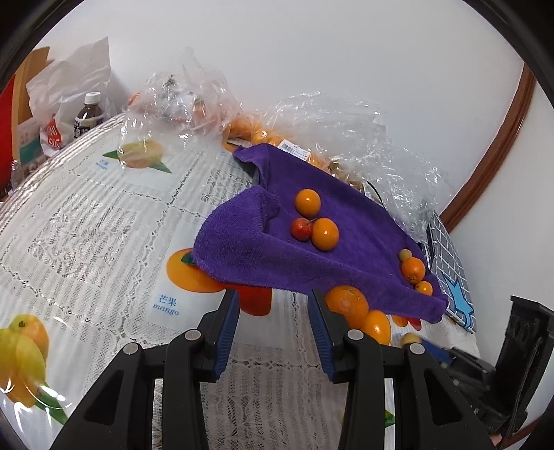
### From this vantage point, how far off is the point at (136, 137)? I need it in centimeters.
about 18.3cm

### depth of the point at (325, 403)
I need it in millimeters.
about 117mm

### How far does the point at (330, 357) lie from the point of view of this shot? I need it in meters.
about 0.071m

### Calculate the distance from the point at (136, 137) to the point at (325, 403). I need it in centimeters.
about 31.0cm

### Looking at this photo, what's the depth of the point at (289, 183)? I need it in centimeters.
about 30.8cm

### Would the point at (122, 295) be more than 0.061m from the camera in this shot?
yes

